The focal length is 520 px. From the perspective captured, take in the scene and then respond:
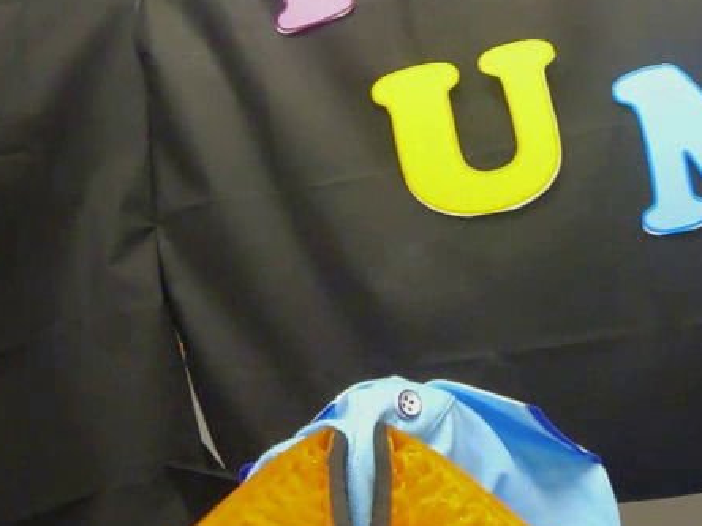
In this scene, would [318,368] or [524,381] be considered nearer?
[524,381]

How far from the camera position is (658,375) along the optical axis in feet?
2.45

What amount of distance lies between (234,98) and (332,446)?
95.1 centimetres

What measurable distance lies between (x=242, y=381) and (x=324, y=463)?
0.89 m

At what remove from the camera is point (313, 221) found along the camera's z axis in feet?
3.05

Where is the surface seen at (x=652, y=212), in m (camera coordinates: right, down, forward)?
(0.476, -0.084, 0.719)

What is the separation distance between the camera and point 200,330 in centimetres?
95.4

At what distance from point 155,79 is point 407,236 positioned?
0.64 meters

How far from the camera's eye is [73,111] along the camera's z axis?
876 millimetres

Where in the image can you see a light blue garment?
(503, 455)

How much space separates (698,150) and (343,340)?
2.344 feet

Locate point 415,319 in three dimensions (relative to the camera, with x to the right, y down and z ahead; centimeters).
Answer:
(11.2, 11.6, 90.1)

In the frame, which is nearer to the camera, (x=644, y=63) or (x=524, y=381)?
(x=644, y=63)

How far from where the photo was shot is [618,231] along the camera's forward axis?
750 millimetres

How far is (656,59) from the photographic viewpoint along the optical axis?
65.9cm

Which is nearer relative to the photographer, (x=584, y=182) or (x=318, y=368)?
(x=584, y=182)

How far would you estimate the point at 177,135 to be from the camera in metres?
0.95

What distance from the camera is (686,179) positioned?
67.8 centimetres
